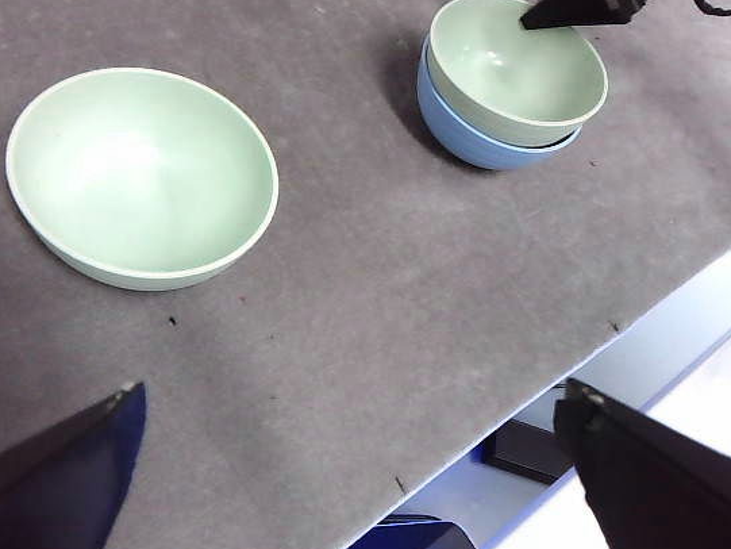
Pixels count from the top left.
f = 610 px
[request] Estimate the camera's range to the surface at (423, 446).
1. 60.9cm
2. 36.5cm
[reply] 2.
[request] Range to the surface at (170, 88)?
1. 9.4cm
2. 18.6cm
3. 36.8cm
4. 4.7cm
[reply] 3.
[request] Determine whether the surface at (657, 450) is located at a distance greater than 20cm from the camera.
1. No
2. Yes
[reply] 1.
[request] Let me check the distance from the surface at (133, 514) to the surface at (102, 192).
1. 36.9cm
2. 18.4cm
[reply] 2.
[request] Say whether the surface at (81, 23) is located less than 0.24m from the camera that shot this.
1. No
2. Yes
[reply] 1.
